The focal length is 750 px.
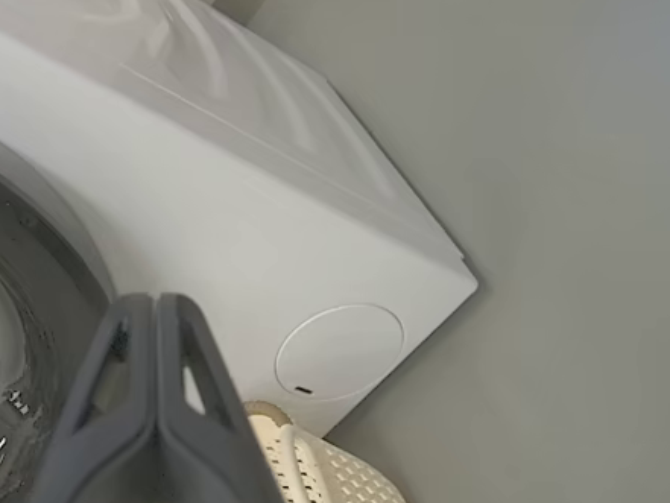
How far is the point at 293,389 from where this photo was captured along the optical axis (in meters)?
0.608

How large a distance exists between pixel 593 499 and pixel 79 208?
36.8cm

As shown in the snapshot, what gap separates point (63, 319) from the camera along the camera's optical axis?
45.4 cm

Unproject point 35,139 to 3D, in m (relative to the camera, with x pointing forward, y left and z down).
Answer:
(0.419, 0.175, -0.066)

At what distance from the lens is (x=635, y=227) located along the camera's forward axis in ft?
1.901

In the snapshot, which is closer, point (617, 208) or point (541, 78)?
point (617, 208)

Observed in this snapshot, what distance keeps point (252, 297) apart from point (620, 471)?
24.9 centimetres

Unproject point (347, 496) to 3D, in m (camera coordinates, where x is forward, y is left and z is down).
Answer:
(0.517, -0.005, 0.158)

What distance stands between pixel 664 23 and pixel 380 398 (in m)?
0.368

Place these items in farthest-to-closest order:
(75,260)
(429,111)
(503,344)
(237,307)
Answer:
(429,111)
(503,344)
(237,307)
(75,260)

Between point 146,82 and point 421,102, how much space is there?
1.296ft

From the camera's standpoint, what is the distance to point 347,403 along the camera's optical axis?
643mm

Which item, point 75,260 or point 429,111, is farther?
point 429,111

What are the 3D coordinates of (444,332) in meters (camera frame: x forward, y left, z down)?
(0.670, -0.085, 0.065)

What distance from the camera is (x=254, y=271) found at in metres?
0.540

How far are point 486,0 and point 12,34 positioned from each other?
0.531m

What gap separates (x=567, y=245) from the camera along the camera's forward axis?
615 millimetres

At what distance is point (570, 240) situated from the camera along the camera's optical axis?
0.614 metres

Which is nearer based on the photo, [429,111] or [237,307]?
[237,307]

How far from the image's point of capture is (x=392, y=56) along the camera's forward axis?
871 mm

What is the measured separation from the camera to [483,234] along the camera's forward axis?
67.8 cm

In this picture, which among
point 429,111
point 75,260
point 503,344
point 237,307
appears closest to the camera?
point 75,260

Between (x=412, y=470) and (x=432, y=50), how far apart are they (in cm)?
42.6
